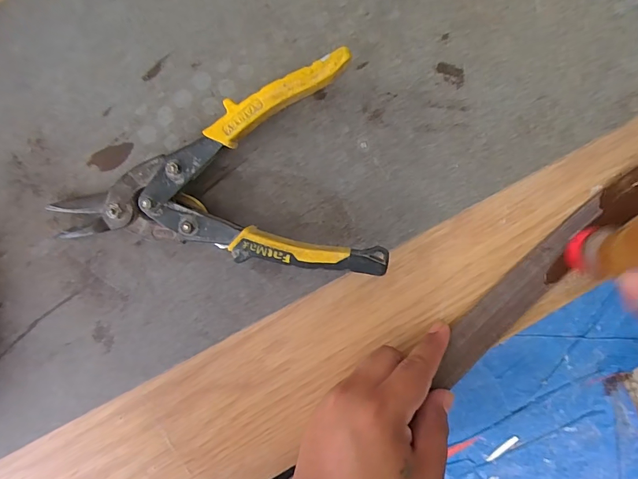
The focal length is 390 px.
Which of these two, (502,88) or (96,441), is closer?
(502,88)

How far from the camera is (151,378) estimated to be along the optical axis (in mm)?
307

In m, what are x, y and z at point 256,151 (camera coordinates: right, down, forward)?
(-0.045, -0.064, 0.282)

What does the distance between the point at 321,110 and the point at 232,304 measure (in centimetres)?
15.8

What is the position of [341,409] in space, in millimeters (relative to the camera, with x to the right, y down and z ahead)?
(13, 102, 235)

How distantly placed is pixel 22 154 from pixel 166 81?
125 millimetres

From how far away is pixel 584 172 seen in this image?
278mm

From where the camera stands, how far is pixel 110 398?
312mm

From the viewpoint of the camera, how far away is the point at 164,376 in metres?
0.31

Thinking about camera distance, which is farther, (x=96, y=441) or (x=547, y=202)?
(x=96, y=441)

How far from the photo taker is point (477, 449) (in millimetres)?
960

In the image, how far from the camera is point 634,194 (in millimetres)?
272

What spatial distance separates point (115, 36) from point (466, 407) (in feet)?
3.27

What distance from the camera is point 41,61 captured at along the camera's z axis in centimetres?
27.6

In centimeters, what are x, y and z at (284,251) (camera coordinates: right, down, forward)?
(-2.3, 0.8, 26.0)

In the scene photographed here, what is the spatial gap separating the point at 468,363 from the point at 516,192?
0.13 metres

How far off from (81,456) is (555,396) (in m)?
1.01

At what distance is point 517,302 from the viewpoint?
285 mm

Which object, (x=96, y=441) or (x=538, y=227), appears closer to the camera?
(x=538, y=227)

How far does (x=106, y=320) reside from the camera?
0.986 ft

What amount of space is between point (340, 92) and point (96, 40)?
17.9cm
